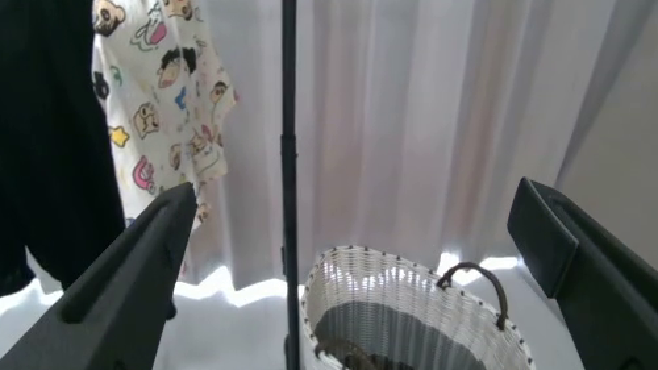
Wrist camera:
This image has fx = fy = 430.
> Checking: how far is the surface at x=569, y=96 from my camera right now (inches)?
Somewhere near 49.5 inches.
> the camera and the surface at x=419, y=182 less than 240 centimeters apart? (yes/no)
yes
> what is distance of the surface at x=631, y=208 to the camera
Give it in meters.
Approximately 1.137 meters.
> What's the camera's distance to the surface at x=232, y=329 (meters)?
The surface at x=232, y=329 sits about 1.221 meters away.
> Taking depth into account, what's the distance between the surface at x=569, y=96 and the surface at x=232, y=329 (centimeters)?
Looks like 119.7 centimeters.
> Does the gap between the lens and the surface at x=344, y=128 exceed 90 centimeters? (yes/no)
yes
